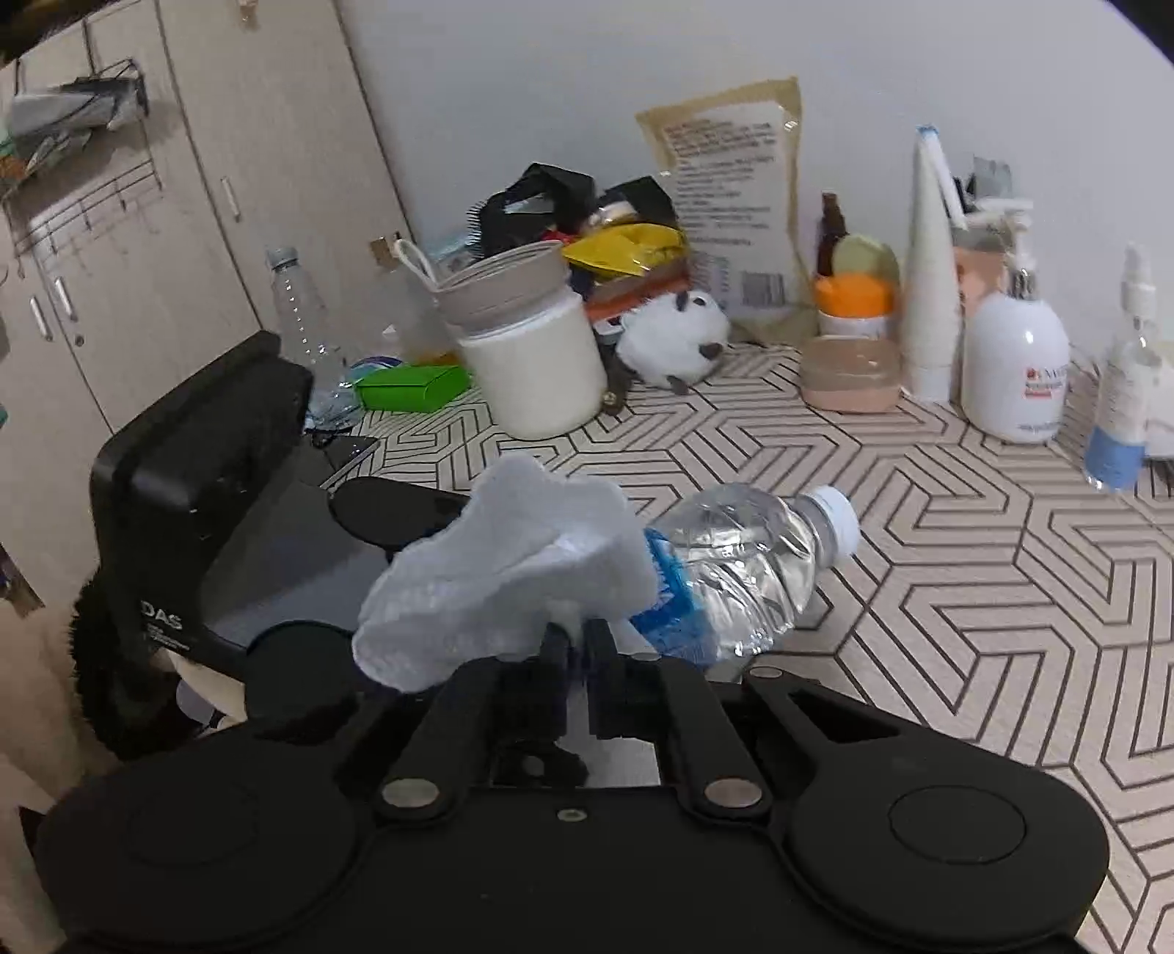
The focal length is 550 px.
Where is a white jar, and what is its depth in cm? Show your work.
Position in the image: (531, 352)
Edge pixels: (458, 353), (571, 288)
Span in pixels = √((571 − 458)² + (353 − 288)²) = 130 px
Physical span ≈ 9.4 cm
Depth = focal length × physical span ÷ span in pixels = 550 × 9.4 ÷ 130 = 39.8 cm
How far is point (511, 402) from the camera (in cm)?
39.9
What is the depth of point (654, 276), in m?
0.480
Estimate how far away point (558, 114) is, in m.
0.624
